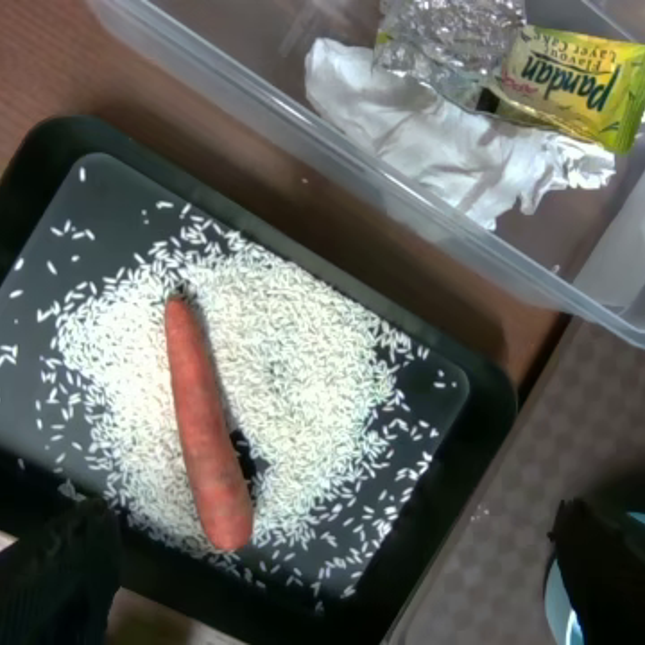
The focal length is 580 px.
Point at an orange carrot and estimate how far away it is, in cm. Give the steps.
Position in the image: (219, 491)
Endpoints: (170, 300), (235, 549)
Apparent size = sqrt((235 - 170)**2 + (549 - 300)**2) = 257 px
Physical size ~ 13.2 cm
Distance = focal length * physical size / apparent size = 580 * 13.2 / 257 = 29.8 cm
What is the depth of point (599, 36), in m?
0.27
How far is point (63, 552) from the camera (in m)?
0.08
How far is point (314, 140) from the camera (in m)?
0.23
